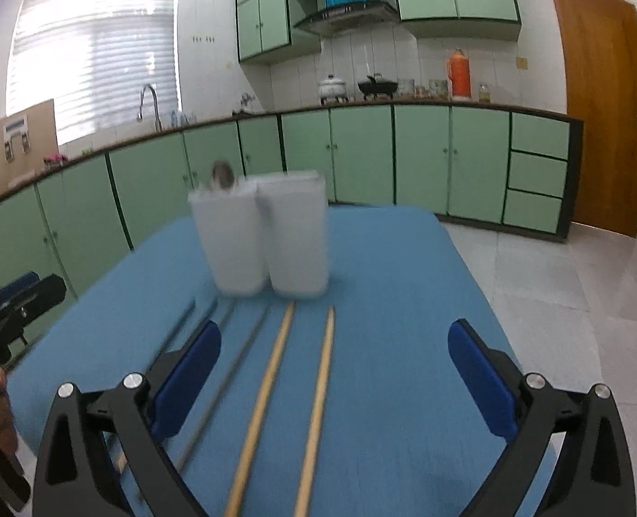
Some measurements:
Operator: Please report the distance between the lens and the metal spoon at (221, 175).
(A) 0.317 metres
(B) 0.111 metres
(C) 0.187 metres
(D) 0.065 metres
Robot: (A)
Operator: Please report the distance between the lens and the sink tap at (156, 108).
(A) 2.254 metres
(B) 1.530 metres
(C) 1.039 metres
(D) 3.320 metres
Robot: (B)
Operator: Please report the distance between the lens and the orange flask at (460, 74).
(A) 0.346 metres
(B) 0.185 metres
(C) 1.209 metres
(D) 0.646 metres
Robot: (C)
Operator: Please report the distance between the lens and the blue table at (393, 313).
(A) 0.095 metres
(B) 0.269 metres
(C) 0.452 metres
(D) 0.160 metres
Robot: (B)
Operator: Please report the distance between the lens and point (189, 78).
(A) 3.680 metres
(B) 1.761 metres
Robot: (B)
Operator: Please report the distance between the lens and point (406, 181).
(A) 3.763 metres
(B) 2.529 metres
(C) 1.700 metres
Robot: (C)
